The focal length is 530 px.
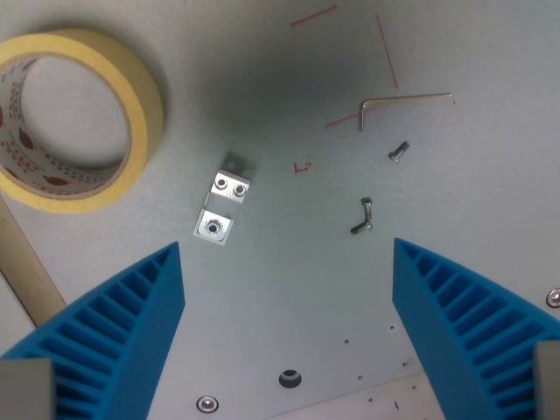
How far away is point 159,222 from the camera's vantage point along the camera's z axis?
364 millimetres

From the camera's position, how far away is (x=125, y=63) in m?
0.292

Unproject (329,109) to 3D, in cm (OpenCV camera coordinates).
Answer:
(3.0, -6.7, 33.7)

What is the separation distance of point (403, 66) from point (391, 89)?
0.050 feet

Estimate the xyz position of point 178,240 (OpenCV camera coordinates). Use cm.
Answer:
(-7.3, 1.7, 36.9)

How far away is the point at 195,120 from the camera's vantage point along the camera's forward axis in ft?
1.103

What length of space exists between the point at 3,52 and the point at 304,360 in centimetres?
28.9

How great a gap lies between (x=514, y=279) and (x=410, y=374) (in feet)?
0.356

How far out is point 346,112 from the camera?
0.338m

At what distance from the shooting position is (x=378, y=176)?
0.356 meters

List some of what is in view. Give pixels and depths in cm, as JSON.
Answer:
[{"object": "small screw", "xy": [400, 152], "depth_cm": 34.8}, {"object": "small metal angle bracket", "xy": [223, 206], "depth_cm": 33.3}, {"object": "T-shaped bolt", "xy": [367, 212], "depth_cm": 36.3}, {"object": "wooden strip", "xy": [31, 270], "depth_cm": 37.3}, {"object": "Allen key", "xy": [401, 99], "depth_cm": 33.6}]

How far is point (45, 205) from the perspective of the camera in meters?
0.303

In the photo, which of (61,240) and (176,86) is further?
(61,240)

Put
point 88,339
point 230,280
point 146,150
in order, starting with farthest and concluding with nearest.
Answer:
point 230,280 → point 146,150 → point 88,339

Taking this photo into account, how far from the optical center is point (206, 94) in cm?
33.0

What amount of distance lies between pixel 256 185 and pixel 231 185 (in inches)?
1.39

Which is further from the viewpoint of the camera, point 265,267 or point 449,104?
point 265,267

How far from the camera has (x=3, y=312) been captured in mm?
379
